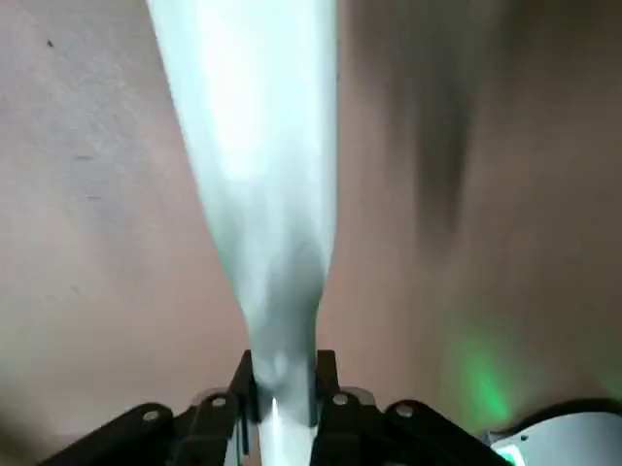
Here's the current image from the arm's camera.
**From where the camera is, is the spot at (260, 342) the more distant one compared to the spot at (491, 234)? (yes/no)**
No

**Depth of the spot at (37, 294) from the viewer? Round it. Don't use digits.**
Thirty centimetres

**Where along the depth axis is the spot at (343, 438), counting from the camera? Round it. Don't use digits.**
Eight centimetres

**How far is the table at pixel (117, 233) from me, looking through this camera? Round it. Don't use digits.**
Twenty-seven centimetres

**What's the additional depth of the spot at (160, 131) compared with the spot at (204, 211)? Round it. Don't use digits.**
Eleven centimetres

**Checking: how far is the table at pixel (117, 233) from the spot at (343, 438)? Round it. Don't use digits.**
Twenty-four centimetres

